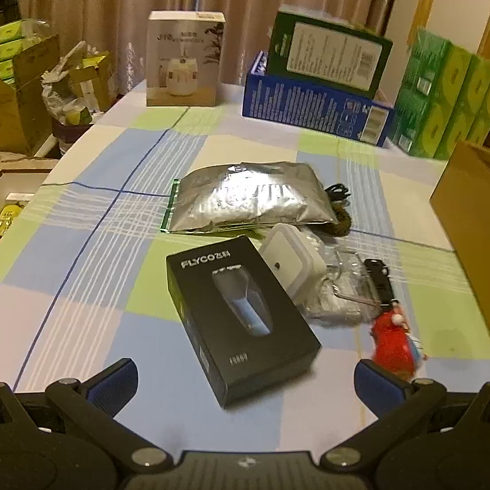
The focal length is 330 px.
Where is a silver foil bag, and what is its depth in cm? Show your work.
Location: (246, 195)
Endpoints: (170, 202), (323, 189)
Span in the image = √((323 − 170)² + (202 − 189)²) = 154 px
Actual span ≈ 18.0 cm
Depth = focal length × actual span ÷ span in the image = 330 × 18.0 ÷ 154 = 38.6 cm
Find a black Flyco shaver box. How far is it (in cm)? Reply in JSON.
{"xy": [251, 340], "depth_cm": 23.5}
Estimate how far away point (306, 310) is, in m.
0.293
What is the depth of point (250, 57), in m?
1.287
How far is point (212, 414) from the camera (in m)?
0.239
